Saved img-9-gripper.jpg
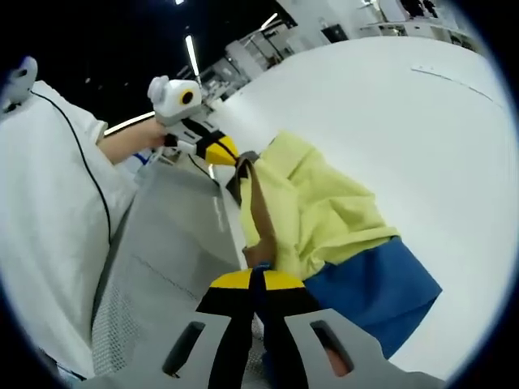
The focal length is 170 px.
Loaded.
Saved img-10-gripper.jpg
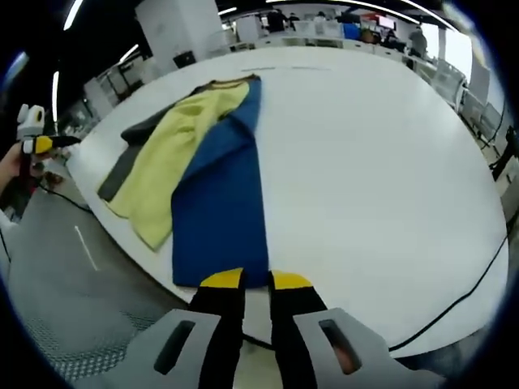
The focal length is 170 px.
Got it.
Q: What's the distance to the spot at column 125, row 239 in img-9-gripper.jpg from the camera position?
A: roughly 213 millimeters
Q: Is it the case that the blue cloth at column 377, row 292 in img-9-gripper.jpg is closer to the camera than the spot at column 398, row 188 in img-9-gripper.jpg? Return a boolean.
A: true
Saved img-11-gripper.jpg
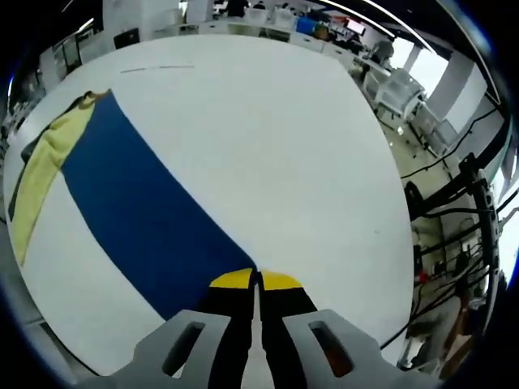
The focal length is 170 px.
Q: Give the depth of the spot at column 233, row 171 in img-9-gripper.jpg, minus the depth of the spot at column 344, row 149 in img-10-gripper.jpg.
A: 213 millimeters
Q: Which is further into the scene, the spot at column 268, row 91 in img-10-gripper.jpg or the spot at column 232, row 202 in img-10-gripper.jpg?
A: the spot at column 268, row 91 in img-10-gripper.jpg
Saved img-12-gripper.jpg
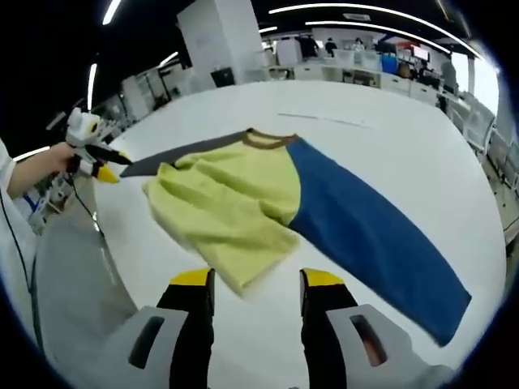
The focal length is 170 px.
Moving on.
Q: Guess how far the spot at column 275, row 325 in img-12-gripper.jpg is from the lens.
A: roughly 133 millimeters
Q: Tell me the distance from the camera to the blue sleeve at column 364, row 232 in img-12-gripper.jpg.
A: roughly 176 millimeters
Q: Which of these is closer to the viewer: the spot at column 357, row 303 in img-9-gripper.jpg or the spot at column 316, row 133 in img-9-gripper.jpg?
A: the spot at column 357, row 303 in img-9-gripper.jpg
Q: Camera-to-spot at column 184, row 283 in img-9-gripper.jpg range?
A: roughly 222 millimeters
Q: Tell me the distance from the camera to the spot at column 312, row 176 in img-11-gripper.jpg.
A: roughly 185 millimeters
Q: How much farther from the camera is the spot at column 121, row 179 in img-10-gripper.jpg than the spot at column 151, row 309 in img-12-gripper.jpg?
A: 186 millimeters
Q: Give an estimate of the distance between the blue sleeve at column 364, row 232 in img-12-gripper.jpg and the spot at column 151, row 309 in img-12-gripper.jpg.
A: roughly 216 millimeters
